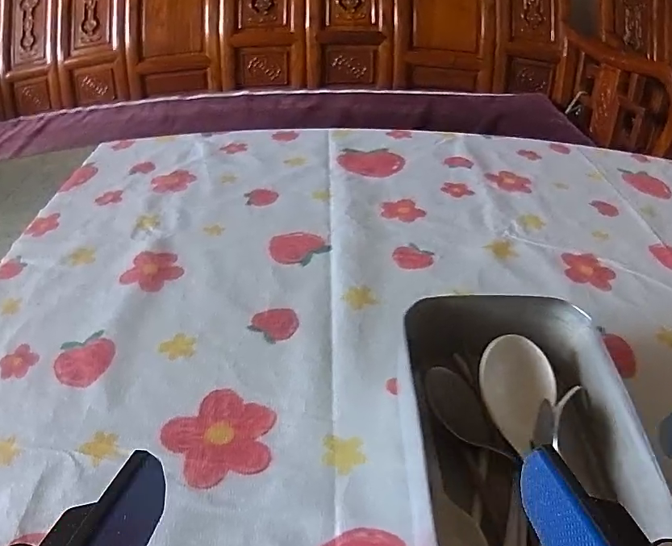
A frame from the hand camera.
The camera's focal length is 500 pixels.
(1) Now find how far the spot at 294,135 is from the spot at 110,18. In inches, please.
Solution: Roughly 35.6 inches
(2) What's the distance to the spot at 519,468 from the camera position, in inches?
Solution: Roughly 9.5 inches
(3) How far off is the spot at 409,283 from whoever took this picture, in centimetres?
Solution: Roughly 38.7 centimetres
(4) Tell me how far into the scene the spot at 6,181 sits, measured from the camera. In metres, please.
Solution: Roughly 0.577 metres
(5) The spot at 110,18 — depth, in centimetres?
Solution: Roughly 112.3 centimetres
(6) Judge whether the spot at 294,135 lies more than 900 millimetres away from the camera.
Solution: No
